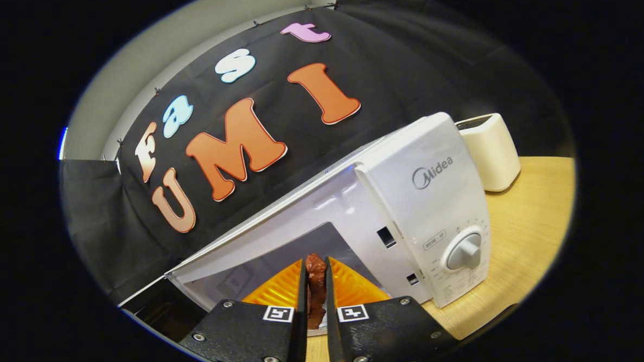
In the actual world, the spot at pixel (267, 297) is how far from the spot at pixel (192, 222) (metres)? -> 0.724
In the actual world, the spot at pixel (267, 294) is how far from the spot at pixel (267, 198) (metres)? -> 0.509
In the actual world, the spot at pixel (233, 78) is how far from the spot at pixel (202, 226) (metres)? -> 0.718
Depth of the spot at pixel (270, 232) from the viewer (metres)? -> 0.124
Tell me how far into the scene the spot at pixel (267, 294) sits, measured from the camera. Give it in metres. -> 0.080
